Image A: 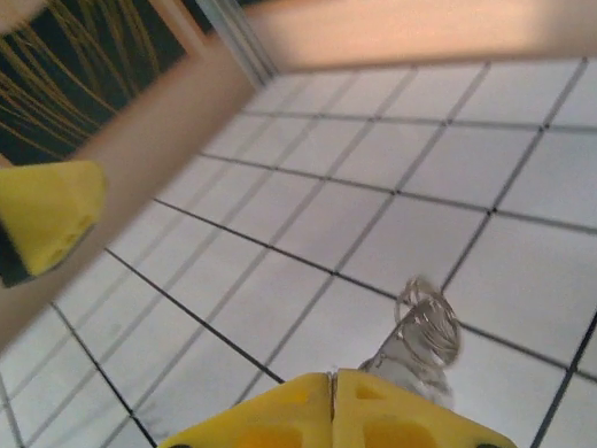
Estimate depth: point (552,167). 353 mm.
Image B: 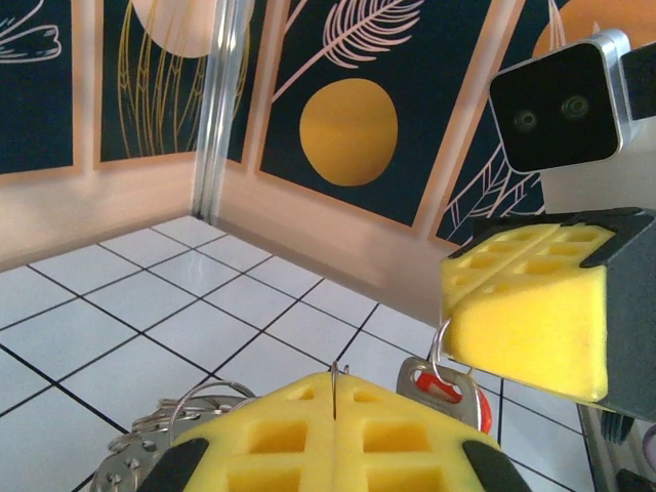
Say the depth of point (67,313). 456 mm.
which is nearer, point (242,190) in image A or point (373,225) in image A Point (373,225) in image A.
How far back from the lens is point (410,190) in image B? 673 mm.
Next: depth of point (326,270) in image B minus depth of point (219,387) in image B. 352 mm.
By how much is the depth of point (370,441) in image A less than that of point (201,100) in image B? 668 mm.
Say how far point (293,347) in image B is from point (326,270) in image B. 282 mm.
